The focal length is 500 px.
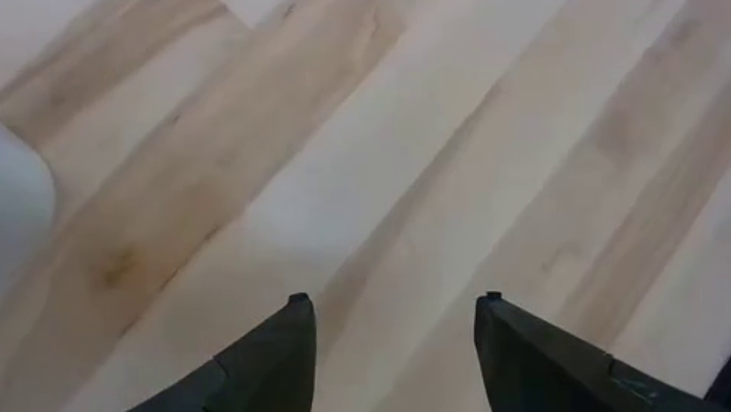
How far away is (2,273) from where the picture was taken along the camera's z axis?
6.37 inches

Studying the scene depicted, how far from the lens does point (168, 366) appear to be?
17.7cm

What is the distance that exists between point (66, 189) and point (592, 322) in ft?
0.746

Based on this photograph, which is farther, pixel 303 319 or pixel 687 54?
pixel 687 54

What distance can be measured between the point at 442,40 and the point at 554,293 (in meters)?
0.122

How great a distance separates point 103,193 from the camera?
17.3cm

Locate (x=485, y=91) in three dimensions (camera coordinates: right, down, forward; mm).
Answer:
(52, -49, 218)

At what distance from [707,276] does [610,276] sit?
6.0cm

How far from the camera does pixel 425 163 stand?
0.686ft

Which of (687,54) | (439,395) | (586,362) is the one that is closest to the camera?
(586,362)

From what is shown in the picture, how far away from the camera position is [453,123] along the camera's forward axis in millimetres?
213

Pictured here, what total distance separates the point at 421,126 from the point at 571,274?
98mm

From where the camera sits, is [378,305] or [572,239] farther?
[572,239]

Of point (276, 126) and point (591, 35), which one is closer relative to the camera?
point (276, 126)

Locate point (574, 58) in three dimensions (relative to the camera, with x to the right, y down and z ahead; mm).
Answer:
(95, -67, 231)

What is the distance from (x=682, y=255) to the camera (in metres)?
0.247

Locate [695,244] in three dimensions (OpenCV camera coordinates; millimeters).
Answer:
(165, 19, 250)

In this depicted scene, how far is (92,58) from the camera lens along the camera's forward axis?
17.3 centimetres

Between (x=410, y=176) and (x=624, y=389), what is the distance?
148mm

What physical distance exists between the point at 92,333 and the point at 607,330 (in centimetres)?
22.1

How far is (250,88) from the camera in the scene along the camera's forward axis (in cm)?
18.9

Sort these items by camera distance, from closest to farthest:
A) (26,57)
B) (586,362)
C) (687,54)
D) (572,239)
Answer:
(586,362) → (26,57) → (572,239) → (687,54)

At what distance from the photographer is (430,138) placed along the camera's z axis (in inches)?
8.26
